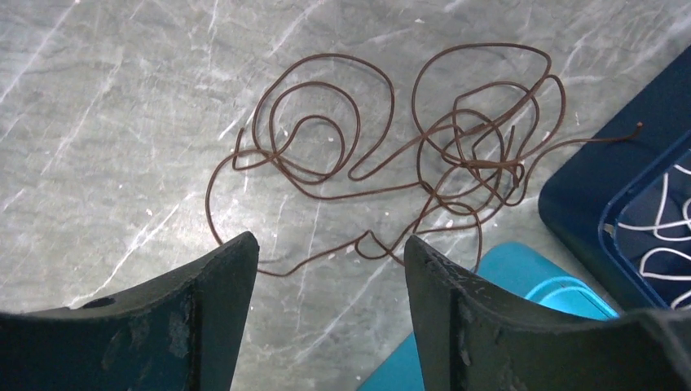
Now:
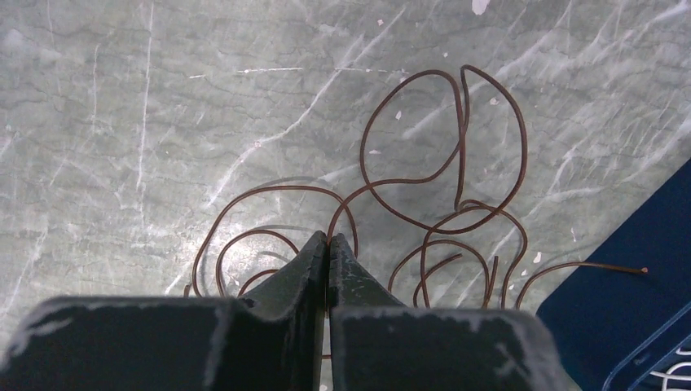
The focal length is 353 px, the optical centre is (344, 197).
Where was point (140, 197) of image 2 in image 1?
[210, 40]
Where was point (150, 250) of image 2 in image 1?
[212, 93]
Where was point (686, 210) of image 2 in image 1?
[672, 90]
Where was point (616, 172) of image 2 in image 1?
[616, 64]
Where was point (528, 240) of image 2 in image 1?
[539, 119]
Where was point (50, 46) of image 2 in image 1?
out of view
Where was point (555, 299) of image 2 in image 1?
[559, 175]
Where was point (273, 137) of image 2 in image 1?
out of view
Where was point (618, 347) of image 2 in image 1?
[614, 187]
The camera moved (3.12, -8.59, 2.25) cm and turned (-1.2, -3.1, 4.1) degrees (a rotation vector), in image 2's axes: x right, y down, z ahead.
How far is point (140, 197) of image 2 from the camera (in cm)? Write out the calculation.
Match in image 1: (210, 40)
Lens distortion: small
Corrected for the turn = (210, 40) rotated by (1.2, 3.1, -4.1) degrees = (219, 44)
Disparity in y = 44 − 197 = -153 px
Pixels from centre = 44 − 197 = -153 px
Depth = (focal length × move down − pixels from centre × move ahead) / disparity = (353 × (-8.59) − (-153) × 2.25) / (-153) = (-3032.27 − (-344.25)) / (-153) = -2688.02 / (-153) = 17.6 cm
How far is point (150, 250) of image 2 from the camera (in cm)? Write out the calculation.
Match in image 1: (212, 93)
Lens distortion: small
Corrected for the turn = (212, 93) rotated by (1.2, 3.1, -4.1) degrees = (225, 96)
Disparity in y = 96 − 250 = -154 px
Pixels from centre = 96 − 197 = -101 px
Depth = (focal length × move down − pixels from centre × move ahead) / disparity = (353 × (-8.59) − (-101) × 2.25) / (-154) = (-3032.27 − (-227.25)) / (-154) = -2805.02 / (-154) = 18.2 cm
